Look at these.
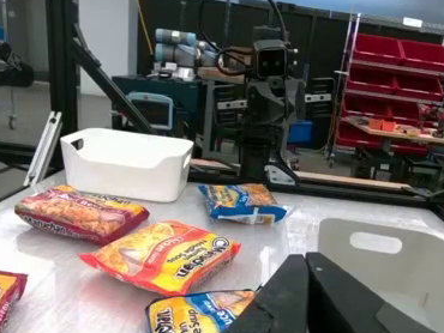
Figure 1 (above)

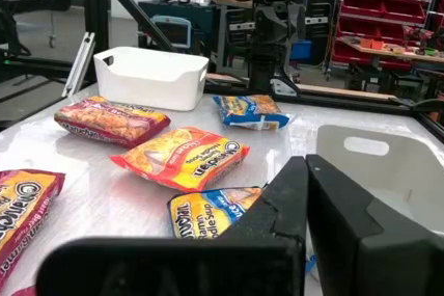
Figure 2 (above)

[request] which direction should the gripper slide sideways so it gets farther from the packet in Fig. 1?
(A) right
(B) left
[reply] (A) right
